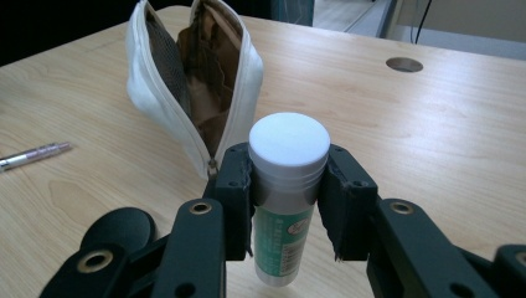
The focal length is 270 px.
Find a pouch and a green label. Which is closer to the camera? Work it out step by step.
Pouch: at (196, 75), depth ≈ 36.9 cm
Green label: at (282, 230), depth ≈ 9.4 cm
Compare the depths: 9.4 < 36.9
Closer to the camera: green label
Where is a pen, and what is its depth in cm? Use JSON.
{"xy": [51, 149], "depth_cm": 26.6}
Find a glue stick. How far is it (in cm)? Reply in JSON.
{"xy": [297, 174], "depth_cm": 7.7}
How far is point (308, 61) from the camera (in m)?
0.404
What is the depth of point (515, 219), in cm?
19.9
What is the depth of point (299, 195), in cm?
8.3
